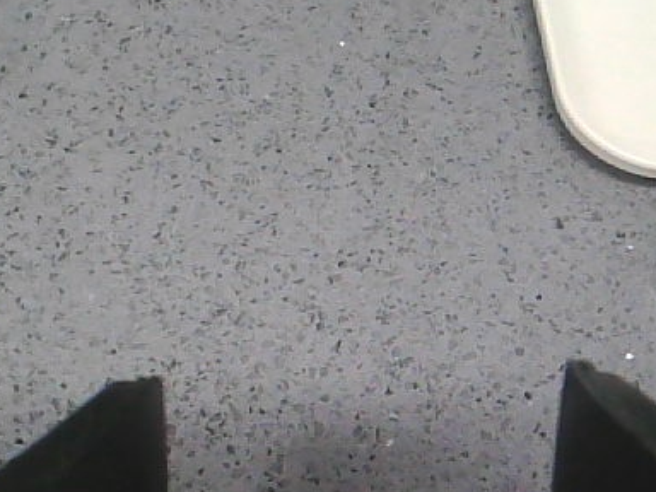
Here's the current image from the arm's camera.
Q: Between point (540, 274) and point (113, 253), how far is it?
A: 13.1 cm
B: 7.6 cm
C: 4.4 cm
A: A
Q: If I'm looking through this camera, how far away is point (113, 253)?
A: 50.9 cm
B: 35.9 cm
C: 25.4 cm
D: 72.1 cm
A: C
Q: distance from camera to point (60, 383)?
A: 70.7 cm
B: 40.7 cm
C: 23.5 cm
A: C
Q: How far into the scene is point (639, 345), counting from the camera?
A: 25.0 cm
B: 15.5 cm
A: A
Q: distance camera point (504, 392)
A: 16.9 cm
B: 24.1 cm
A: B
